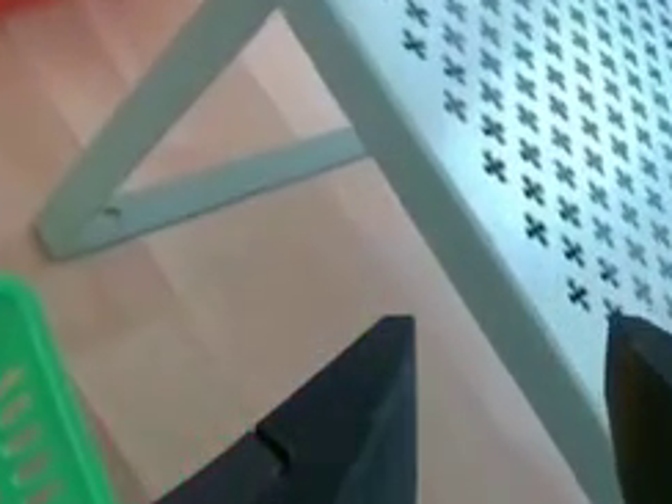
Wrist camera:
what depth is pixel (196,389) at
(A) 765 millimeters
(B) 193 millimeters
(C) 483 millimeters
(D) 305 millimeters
(D) 305 millimeters
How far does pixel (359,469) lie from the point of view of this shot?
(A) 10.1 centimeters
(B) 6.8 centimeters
(B) 6.8 centimeters
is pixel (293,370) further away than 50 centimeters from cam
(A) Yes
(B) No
(B) No
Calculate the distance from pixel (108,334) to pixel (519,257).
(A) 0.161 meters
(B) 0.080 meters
(A) 0.161 meters
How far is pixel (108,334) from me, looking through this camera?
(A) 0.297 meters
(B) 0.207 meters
(A) 0.297 meters
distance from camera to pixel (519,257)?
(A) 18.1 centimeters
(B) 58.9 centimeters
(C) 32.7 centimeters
(A) 18.1 centimeters
